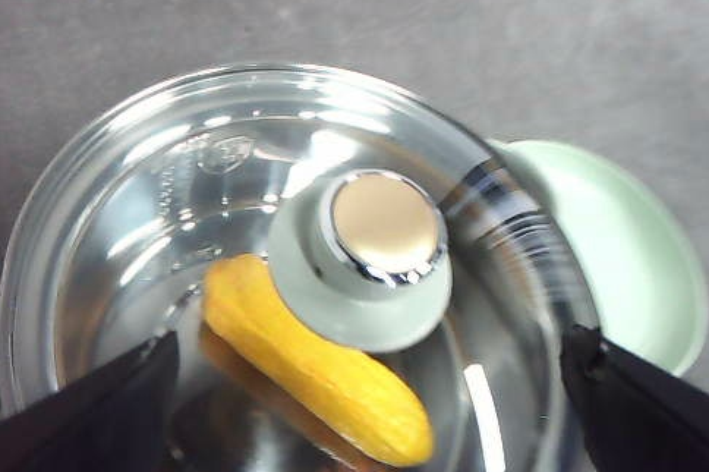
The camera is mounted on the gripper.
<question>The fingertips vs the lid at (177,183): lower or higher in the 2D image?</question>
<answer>lower</answer>
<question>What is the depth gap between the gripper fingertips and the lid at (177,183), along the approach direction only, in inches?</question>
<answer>approx. 7.1 in</answer>
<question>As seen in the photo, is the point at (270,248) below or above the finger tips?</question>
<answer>above</answer>
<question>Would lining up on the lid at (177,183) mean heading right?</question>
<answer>nope</answer>
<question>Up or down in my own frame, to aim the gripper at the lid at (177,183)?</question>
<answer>down</answer>
